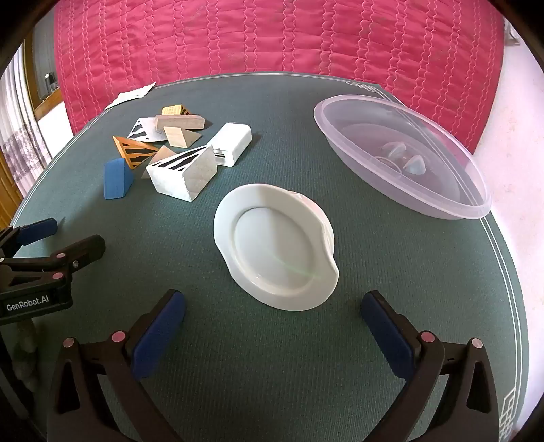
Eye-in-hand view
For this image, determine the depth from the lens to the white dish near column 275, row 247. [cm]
9.4 centimetres.
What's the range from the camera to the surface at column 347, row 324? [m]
0.104 metres.
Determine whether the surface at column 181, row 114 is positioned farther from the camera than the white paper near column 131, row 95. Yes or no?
No.
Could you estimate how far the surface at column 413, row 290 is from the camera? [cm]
11.3 centimetres.
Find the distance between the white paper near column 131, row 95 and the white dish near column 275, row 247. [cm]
62.7 centimetres.
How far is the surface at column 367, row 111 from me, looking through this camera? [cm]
23.8 centimetres.
